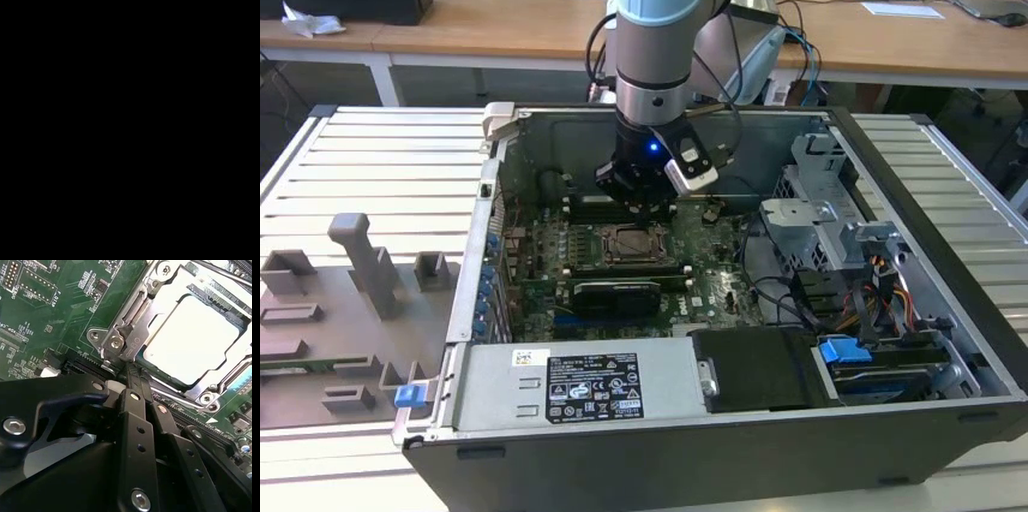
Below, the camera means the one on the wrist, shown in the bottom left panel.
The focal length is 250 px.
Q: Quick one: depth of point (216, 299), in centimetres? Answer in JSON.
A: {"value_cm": 13.4}
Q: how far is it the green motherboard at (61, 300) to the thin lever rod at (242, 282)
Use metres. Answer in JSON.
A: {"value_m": 0.096}
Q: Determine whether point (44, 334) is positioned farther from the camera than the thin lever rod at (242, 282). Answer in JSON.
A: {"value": true}
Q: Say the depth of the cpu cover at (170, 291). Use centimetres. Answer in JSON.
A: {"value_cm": 12.8}
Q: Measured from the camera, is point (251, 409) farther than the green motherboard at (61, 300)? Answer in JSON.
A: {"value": true}
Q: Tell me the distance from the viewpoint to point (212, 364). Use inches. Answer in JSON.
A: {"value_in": 5.9}
